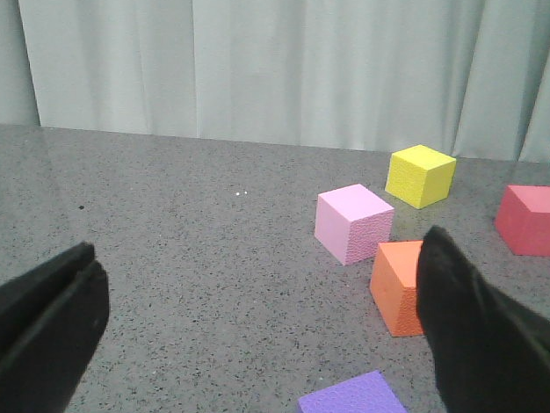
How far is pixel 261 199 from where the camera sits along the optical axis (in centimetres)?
59.3

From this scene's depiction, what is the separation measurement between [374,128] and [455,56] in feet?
0.532

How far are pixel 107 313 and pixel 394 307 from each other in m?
0.329

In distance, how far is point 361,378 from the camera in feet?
0.949

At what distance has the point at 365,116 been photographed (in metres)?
0.719

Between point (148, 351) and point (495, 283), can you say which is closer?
point (148, 351)

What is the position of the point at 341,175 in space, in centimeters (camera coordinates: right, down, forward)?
(10.2, -4.8, 66.2)

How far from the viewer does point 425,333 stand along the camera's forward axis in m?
0.098

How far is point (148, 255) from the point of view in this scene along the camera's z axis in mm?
482

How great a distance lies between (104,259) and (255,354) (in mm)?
206

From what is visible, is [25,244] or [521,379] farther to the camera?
[25,244]

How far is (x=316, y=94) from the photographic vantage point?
0.708 m

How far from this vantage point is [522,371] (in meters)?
0.069

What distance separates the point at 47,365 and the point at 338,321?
36.0cm

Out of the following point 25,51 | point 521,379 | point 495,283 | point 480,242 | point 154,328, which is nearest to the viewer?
point 521,379

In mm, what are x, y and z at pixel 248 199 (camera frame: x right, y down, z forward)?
(-37, -9, 592)

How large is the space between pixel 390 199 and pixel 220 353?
1.110 ft

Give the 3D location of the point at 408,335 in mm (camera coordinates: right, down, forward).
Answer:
(120, 116, 397)

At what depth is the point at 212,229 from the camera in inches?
20.81

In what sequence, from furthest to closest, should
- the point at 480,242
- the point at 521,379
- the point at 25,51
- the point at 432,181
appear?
the point at 25,51
the point at 432,181
the point at 480,242
the point at 521,379

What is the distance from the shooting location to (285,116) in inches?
28.75

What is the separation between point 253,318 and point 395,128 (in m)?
0.452

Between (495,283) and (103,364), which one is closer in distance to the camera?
(103,364)
